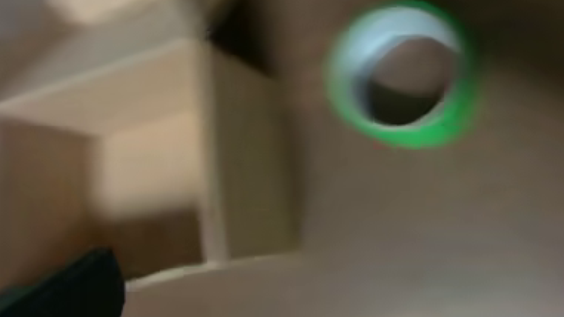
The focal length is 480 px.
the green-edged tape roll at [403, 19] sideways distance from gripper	Right 3.7 cm
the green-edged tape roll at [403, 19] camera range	32.0 cm
